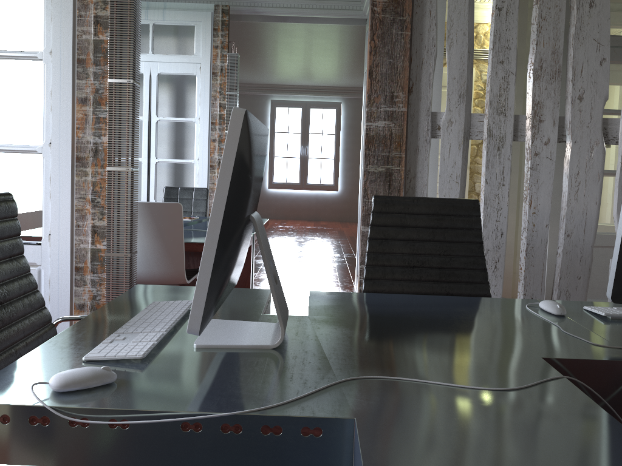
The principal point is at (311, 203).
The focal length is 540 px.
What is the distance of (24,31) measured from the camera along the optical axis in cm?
248

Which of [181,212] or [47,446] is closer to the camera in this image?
[47,446]

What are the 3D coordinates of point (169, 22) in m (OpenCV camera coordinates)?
(-1.46, -1.85, 5.52)

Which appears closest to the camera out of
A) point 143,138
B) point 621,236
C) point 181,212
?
point 621,236

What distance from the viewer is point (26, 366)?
982 millimetres

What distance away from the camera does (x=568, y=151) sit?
94.7 inches

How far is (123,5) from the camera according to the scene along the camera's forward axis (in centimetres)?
241

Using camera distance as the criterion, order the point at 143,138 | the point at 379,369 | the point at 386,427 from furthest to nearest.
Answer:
the point at 143,138 > the point at 379,369 > the point at 386,427

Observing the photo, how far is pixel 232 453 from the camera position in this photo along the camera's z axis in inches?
32.5

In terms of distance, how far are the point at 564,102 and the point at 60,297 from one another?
342cm

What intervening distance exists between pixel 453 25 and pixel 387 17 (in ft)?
0.99

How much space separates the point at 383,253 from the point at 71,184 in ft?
4.87

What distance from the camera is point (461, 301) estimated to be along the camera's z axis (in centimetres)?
161

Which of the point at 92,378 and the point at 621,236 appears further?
the point at 621,236

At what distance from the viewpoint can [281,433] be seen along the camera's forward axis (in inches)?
32.4

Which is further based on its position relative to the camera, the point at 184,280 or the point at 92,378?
the point at 184,280

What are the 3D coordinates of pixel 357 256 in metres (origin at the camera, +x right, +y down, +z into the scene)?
(0.51, 0.59, 5.85)

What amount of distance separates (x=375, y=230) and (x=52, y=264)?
153 centimetres

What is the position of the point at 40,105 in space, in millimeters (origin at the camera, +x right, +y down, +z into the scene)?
(-1257, -452, 2499)

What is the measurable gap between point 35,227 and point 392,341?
200 centimetres

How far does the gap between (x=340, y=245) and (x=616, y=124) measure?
5939mm

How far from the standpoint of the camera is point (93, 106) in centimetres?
246

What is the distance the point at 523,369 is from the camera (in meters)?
1.06
